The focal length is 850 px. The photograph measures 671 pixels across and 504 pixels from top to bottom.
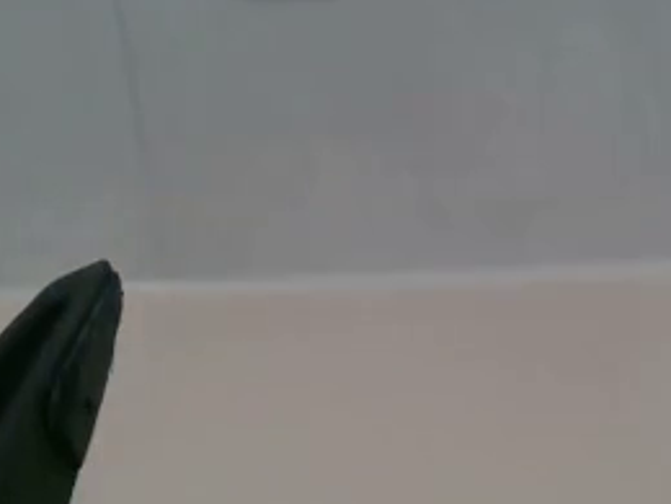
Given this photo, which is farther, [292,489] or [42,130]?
[42,130]

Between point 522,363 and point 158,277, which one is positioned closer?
point 522,363

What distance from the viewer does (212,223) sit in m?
0.738

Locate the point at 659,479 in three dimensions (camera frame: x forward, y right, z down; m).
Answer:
(0.456, 0.181, 0.127)

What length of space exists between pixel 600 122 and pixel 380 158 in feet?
0.579

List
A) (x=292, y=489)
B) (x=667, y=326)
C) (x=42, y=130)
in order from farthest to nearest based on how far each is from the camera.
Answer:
(x=42, y=130) → (x=667, y=326) → (x=292, y=489)

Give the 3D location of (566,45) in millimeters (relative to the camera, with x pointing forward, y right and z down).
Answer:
(642, 175, -156)

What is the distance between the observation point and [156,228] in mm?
746

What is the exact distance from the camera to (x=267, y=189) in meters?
0.719

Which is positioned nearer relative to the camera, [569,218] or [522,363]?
[522,363]

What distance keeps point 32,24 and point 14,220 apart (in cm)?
17.3

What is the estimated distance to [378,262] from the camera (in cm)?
73.2

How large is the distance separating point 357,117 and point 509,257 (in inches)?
6.87

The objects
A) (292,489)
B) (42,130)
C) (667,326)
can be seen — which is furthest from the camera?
(42,130)

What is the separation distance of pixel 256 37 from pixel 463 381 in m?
0.309

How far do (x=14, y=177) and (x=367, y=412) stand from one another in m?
0.391

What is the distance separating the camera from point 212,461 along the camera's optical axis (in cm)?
51.0

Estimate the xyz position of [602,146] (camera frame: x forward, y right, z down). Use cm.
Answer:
(67.1, 21.4, -8.4)

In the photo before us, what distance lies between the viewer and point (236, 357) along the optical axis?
61.6 cm

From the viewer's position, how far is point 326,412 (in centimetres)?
54.6

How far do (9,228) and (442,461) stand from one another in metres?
0.466

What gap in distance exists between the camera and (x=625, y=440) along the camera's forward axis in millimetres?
489

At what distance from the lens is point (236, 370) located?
0.601 m
